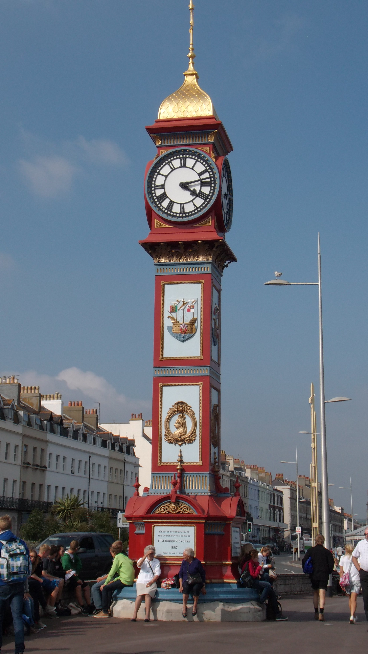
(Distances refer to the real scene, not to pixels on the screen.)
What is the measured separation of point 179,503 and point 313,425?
27.0 metres

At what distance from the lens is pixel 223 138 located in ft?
63.5

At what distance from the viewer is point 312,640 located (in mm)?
13039

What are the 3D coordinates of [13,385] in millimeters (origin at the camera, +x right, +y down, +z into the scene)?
(-13530, 4627, 63469)

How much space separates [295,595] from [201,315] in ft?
38.9

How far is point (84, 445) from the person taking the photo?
241 ft

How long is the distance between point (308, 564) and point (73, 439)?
186 ft

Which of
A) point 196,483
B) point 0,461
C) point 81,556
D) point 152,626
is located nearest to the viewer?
point 152,626

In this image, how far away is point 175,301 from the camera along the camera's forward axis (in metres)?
18.0

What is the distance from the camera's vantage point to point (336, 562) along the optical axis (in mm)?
36156

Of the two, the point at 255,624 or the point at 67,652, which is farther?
the point at 255,624

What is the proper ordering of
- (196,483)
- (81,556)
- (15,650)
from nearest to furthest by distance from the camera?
(15,650), (196,483), (81,556)

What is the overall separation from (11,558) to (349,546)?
8662 mm

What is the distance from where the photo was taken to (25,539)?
173 ft

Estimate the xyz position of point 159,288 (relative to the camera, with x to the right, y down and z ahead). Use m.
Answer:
(-0.55, -0.89, 18.20)

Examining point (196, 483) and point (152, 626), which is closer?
point (152, 626)

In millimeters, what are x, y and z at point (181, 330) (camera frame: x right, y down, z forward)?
(-46, 81, 17859)

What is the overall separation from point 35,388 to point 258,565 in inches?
2198

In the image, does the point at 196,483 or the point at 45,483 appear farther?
the point at 45,483

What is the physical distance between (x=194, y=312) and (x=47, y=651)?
840 centimetres

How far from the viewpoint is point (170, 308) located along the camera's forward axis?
18.0 meters

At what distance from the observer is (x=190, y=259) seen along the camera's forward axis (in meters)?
18.2

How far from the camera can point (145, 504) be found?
1694cm
